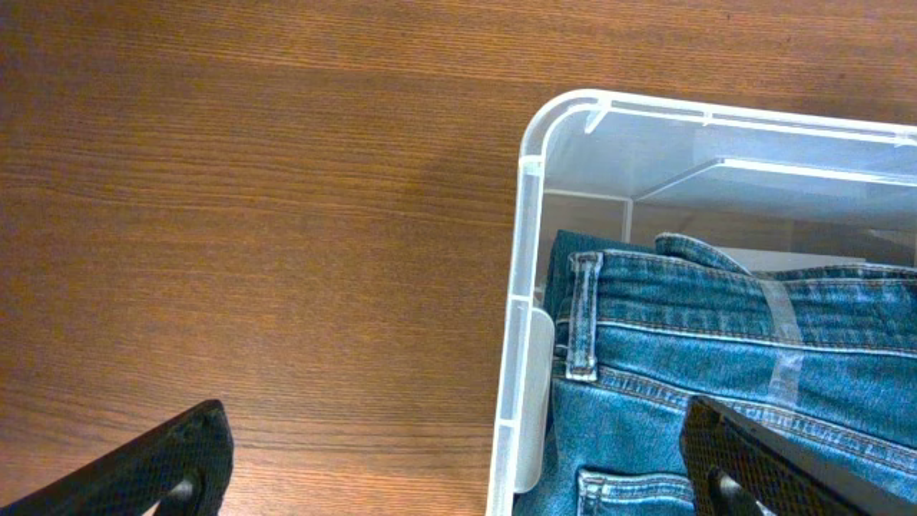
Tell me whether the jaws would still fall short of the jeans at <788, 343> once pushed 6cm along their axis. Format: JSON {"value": true}
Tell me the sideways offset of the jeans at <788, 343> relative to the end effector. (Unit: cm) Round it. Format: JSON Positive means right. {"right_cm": 15}
